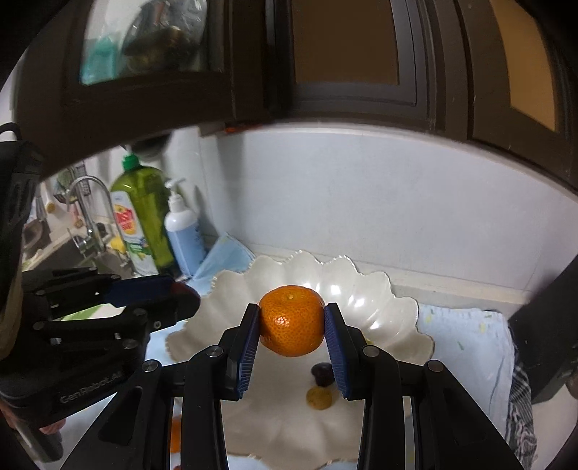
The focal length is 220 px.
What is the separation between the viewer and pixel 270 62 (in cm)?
30.0

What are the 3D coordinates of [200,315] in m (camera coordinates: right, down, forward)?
(-0.116, 0.084, 0.255)

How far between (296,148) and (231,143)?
0.10 meters

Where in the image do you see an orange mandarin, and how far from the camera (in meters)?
(292,320), 0.109 meters

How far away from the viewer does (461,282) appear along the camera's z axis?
27.1 centimetres

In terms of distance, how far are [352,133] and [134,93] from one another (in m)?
0.25

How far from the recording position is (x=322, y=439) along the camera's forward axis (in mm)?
149

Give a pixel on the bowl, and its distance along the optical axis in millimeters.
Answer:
[364,300], 285 millimeters

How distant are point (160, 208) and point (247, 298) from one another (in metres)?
0.22

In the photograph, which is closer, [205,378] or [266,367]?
[205,378]

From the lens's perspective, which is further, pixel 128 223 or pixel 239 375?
pixel 128 223

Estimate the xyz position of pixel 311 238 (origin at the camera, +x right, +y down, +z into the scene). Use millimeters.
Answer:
(29, -15, 336)

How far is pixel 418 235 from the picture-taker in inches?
10.61

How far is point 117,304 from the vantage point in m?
0.11

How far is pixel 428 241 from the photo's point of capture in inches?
10.52

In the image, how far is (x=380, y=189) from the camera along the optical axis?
0.26 metres

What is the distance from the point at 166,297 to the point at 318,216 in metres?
0.24

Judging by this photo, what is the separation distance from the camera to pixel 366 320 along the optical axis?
272 millimetres

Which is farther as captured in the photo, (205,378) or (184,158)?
(184,158)
